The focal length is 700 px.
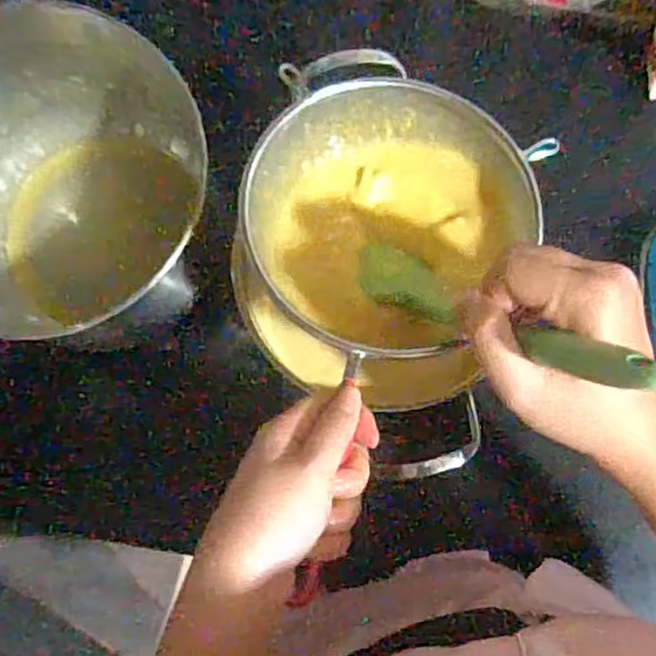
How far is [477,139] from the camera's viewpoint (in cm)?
45.0

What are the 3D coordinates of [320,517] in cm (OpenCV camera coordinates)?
(-0.2, 9.4, 33.0)

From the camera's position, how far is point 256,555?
0.32 m

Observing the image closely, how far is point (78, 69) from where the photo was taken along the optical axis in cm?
58.7

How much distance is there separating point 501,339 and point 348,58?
0.31 metres

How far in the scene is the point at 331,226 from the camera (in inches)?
18.12

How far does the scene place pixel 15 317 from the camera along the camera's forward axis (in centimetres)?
62.2

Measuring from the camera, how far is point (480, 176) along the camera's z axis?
45.6 cm

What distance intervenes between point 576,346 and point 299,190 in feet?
0.73

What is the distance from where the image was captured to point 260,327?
50.8 centimetres

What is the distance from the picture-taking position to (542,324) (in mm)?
307

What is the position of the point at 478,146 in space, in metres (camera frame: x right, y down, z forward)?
(0.099, -0.112, 0.452)

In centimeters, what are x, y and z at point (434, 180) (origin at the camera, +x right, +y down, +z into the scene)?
(7.4, -9.3, 46.6)

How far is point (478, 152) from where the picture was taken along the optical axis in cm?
45.3

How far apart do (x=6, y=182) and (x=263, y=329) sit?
10.24 inches
